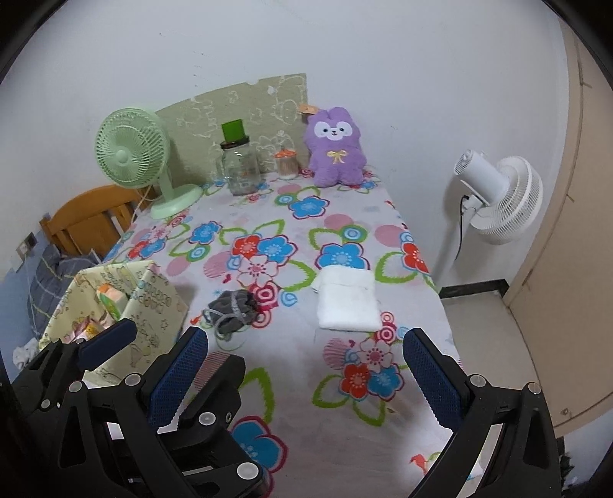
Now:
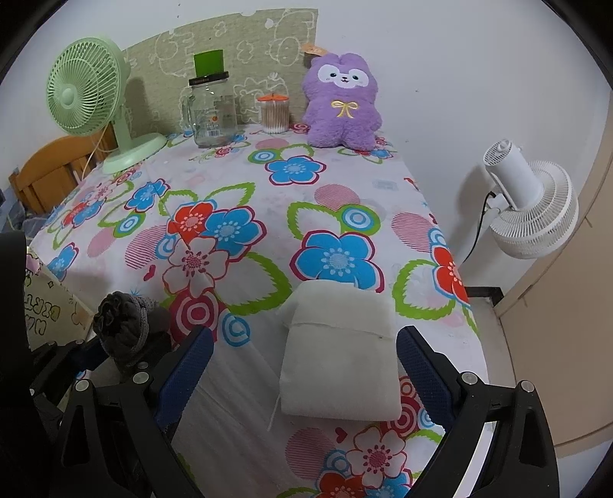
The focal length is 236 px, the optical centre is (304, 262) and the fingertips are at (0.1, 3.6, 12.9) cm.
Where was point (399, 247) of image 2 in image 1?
[379, 246]
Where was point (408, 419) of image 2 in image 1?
[390, 334]
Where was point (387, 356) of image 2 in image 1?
[370, 297]
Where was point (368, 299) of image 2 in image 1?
[360, 272]
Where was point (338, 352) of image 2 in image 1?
[344, 296]
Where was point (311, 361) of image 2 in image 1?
[331, 300]
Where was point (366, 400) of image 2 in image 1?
[361, 318]
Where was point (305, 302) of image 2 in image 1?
[325, 275]
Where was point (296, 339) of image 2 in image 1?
[323, 293]
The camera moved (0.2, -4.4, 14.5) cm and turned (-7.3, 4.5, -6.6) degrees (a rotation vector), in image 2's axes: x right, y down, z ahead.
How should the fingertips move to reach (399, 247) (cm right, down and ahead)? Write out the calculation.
In image 1: (379, 246)
Lens distortion: small
Without the rotation = (379, 246) rotated by (7.3, -4.5, 6.6) degrees = (363, 224)
Disparity in x = 363 - 399 = -36 px
Pixels from centre = 363 - 304 = 59 px
Depth = (focal length × move right - pixels from centre × move ahead) / disparity = (236 × 0.2 - 59 × 14.5) / (-36) = (47.2 - 855.5) / (-36) = -808.3 / (-36) = 22.5 cm
Right of the camera ≈ 9.6 cm
Down from the camera ≈ -1.5 cm
Offset = (right, down, depth) - fingertips = (9.6, -1.5, 22.5) - (0.1, 3.6, 12.9) = (9.5, -5.1, 9.6) cm
Is that point where the fingertips would close? no
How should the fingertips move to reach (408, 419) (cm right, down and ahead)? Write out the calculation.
In image 1: (390, 334)
Lens distortion: too large to triangulate
Depth by eye ≈ 11.7 cm
Right of the camera ≈ 6.8 cm
Down from the camera ≈ 10.2 cm
Offset = (right, down, depth) - fingertips = (6.8, 10.2, 11.7) - (0.1, 3.6, 12.9) = (6.7, 6.6, -1.2) cm
Is that point where the fingertips would close? no
